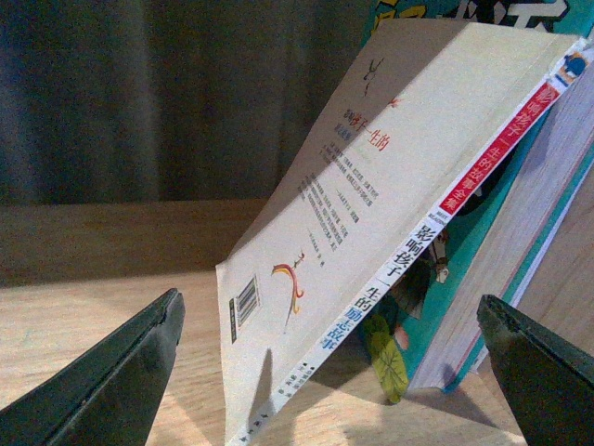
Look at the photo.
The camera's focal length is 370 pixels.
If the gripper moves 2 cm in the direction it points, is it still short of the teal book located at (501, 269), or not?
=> Yes.
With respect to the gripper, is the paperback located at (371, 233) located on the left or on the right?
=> right
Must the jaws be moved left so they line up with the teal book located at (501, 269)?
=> No.
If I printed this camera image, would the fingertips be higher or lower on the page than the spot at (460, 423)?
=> Higher.
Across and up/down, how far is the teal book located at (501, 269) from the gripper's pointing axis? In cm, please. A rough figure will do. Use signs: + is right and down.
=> (9, 3)
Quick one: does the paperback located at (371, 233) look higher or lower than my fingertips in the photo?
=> Higher.
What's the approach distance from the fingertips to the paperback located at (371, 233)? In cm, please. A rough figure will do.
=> 5
